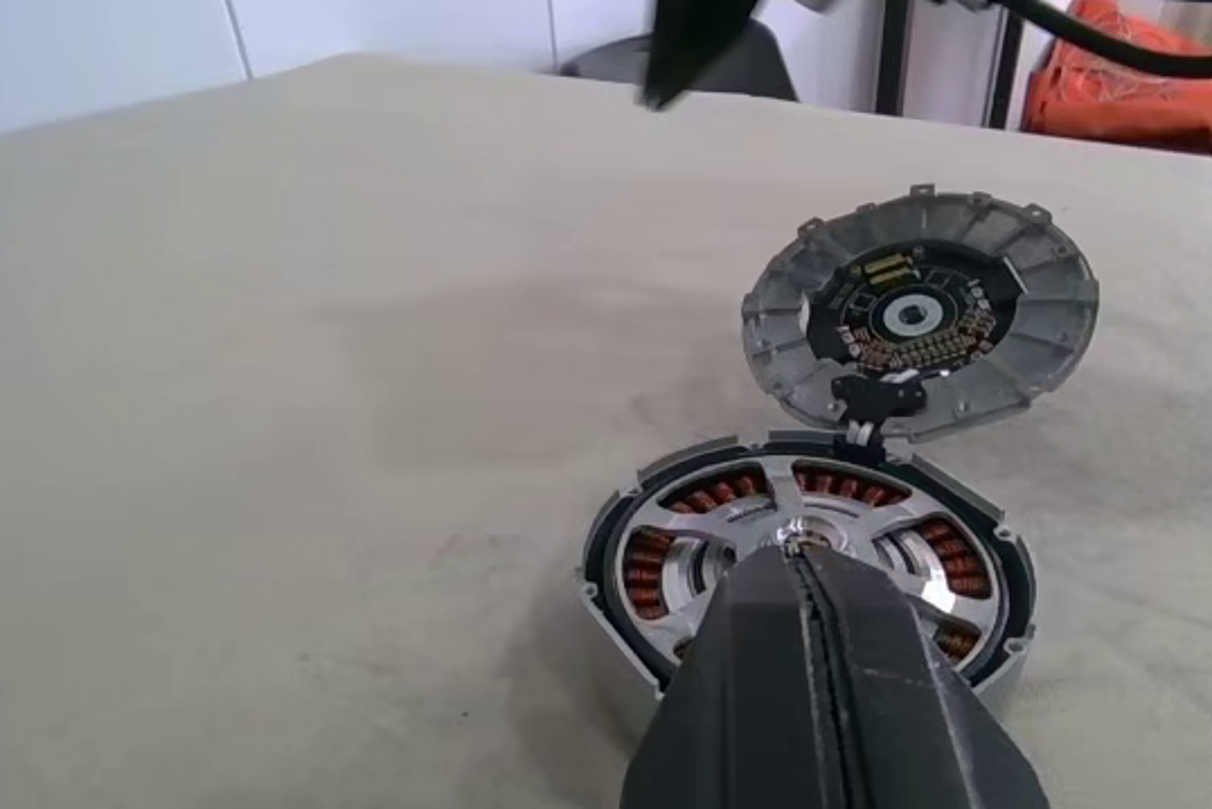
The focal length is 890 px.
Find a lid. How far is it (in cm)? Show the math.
Position in the image: (918, 316)
Endpoints: (754, 370), (1085, 259)
Span in the image = sqrt((1085 - 754)^2 + (370 - 259)^2) = 349 px
Actual span: about 9.1 cm
Depth = focal length * actual span / span in the image = 890 * 9.1 / 349 = 23.2 cm
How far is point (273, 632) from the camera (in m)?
0.204
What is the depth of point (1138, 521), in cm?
24.0
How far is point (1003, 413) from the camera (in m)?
0.221
